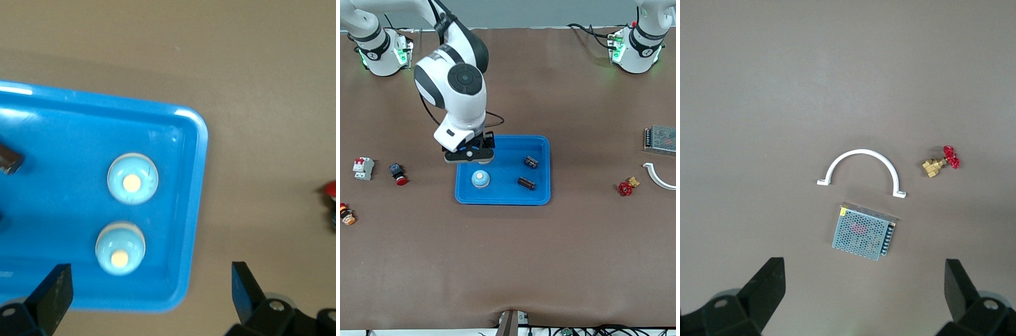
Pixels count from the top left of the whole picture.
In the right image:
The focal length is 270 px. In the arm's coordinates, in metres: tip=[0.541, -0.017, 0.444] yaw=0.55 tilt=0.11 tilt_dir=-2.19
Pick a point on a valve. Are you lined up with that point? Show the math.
Valve: pixel (941, 161)
Spot straight below the gripper: (897, 172)
Error right in the image ≈ 0.094 m
Error up in the image ≈ 0.026 m
Image right, in the arm's axes = (cos(yaw), sin(yaw)) = (cos(0.55), sin(0.55)) = (0.853, 0.523)
Image up, in the arm's axes = (-sin(yaw), cos(yaw)) = (-0.523, 0.853)
Move = error right · image right + error up · image up = 0.094 · (0.853, 0.523) + 0.026 · (-0.523, 0.853) = (0.067, 0.071) m
Target = tip + move = (0.541, -0.017) + (0.067, 0.071) = (0.608, 0.054) m
Length of the move = √(0.067² + 0.071²) = 0.098 m
Lined up (within 0.02 m)? 0.098 ≥ 0.02, so no
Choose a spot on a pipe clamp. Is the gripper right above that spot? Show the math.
Pipe clamp: pixel (861, 151)
Spot straight below the gripper: (897, 172)
Error right in the image ≈ -0.076 m
Error up in the image ≈ 0.049 m
Image right, in the arm's axes = (cos(yaw), sin(yaw)) = (cos(0.55), sin(0.55)) = (0.853, 0.523)
Image up, in the arm's axes = (-sin(yaw), cos(yaw)) = (-0.523, 0.853)
Move = error right · image right + error up · image up = -0.076 · (0.853, 0.523) + 0.049 · (-0.523, 0.853) = (-0.090, 0.002) m
Target = tip + move = (0.541, -0.017) + (-0.090, 0.002) = (0.451, -0.015) m
Length of the move = √((-0.090)² + 0.002²) = 0.090 m
Lined up (within 0.02 m)? 0.090 ≥ 0.02, so no
